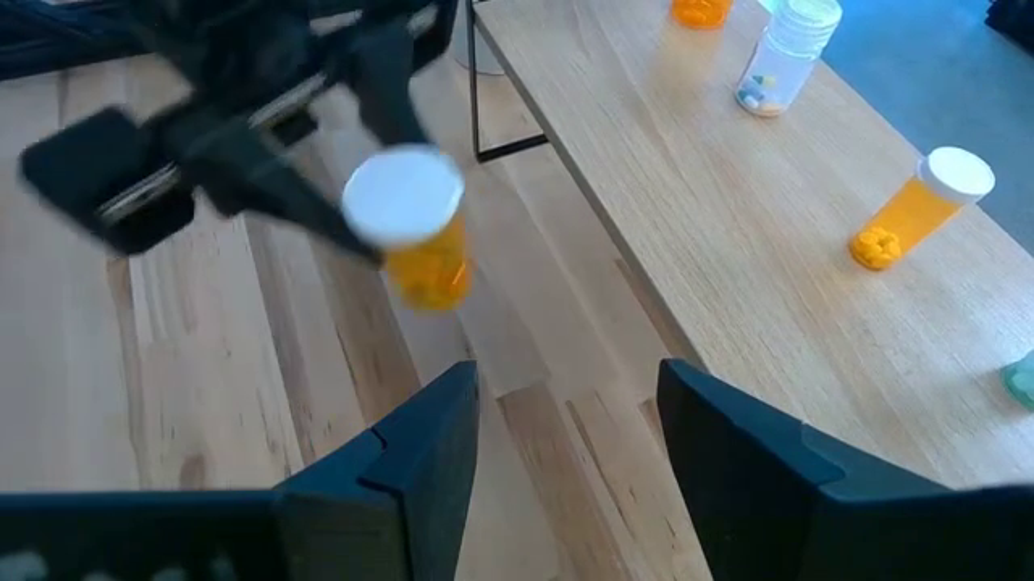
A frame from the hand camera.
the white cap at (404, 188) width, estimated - 1.9 inches
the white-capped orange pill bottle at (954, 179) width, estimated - 0.9 inches
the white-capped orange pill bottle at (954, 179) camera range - 8.3 inches
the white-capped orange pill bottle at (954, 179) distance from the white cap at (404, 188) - 8.8 inches
